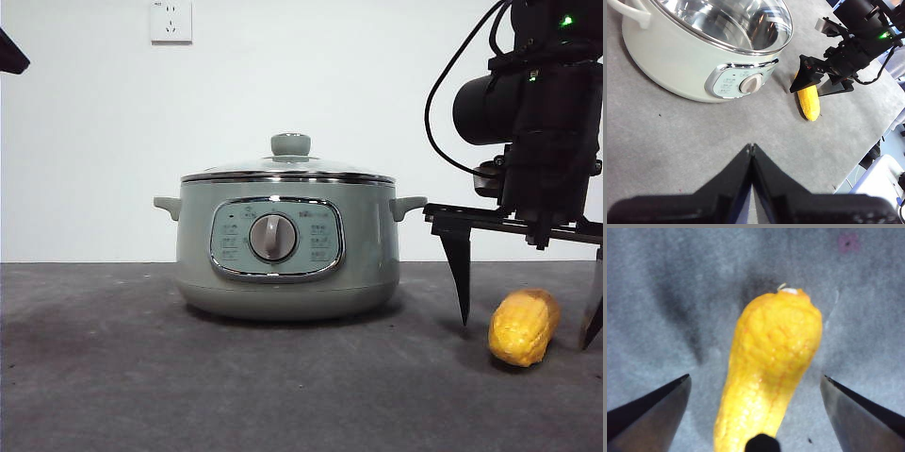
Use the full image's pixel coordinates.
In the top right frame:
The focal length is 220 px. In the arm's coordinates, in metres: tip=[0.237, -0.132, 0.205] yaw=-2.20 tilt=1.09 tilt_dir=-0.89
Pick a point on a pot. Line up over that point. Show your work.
Pot: pixel (674, 56)
Spot straight below the gripper: (680, 219)
Gap right in the image ≈ -0.059 m
Gap up in the image ≈ 0.163 m
Image right, in the arm's axes = (cos(yaw), sin(yaw)) = (cos(-2.20), sin(-2.20)) = (-0.589, -0.808)
Image up, in the arm's axes = (-sin(yaw), cos(yaw)) = (0.808, -0.589)
Move = gap right × image right + gap up × image up = -0.059 × (-0.589, -0.808) + 0.163 × (0.808, -0.589) = (0.166, -0.048) m
Goal = tip + move = (0.237, -0.132) + (0.166, -0.048) = (0.403, -0.180) m
Length of the move = √(0.166² + (-0.048)²) = 0.173 m
Lined up to begin with (within 0.02 m)? 0.173 ≥ 0.02, so no
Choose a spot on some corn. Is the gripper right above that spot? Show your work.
Corn: pixel (808, 101)
Spot straight below the gripper: (680, 219)
Gap right in the image ≈ 0.212 m
Gap up in the image ≈ 0.239 m
Image right, in the arm's axes = (cos(yaw), sin(yaw)) = (cos(-2.20), sin(-2.20)) = (-0.589, -0.808)
Image up, in the arm's axes = (-sin(yaw), cos(yaw)) = (0.808, -0.589)
Move = gap right × image right + gap up × image up = 0.212 × (-0.589, -0.808) + 0.239 × (0.808, -0.589) = (0.068, -0.312) m
Goal = tip + move = (0.237, -0.132) + (0.068, -0.312) = (0.305, -0.444) m
Length of the move = √(0.068² + (-0.312)²) = 0.319 m
Lined up (within 0.02 m)? 0.319 ≥ 0.02, so no
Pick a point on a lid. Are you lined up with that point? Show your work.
Lid: pixel (728, 17)
Spot straight below the gripper: (680, 219)
Gap right in the image ≈ 0.012 m
Gap up in the image ≈ 0.352 m
Image right, in the arm's axes = (cos(yaw), sin(yaw)) = (cos(-2.20), sin(-2.20)) = (-0.589, -0.808)
Image up, in the arm's axes = (-sin(yaw), cos(yaw)) = (0.808, -0.589)
Move = gap right × image right + gap up × image up = 0.012 × (-0.589, -0.808) + 0.352 × (0.808, -0.589) = (0.277, -0.217) m
Goal = tip + move = (0.237, -0.132) + (0.277, -0.217) = (0.514, -0.349) m
Length of the move = √(0.277² + (-0.217)²) = 0.352 m
Lined up (within 0.02 m)? 0.352 ≥ 0.02, so no
